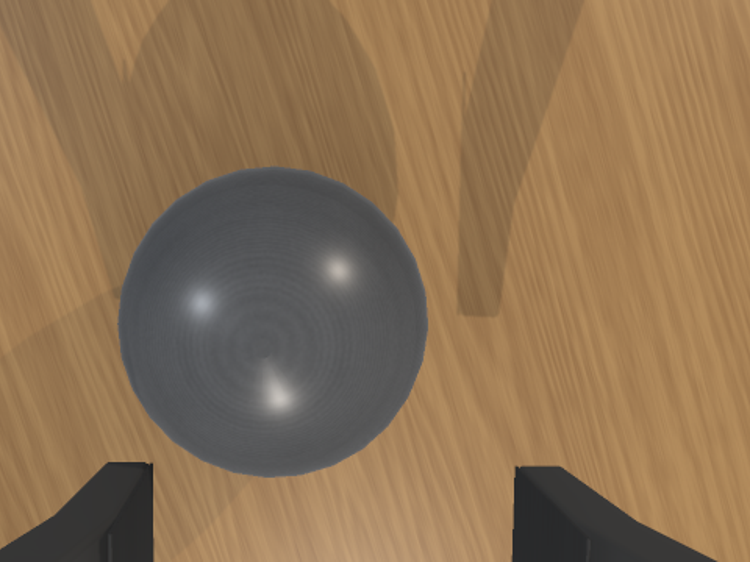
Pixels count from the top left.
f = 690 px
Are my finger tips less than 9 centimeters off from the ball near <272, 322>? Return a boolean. true
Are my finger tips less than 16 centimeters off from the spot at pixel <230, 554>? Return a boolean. true
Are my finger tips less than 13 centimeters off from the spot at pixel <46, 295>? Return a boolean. true
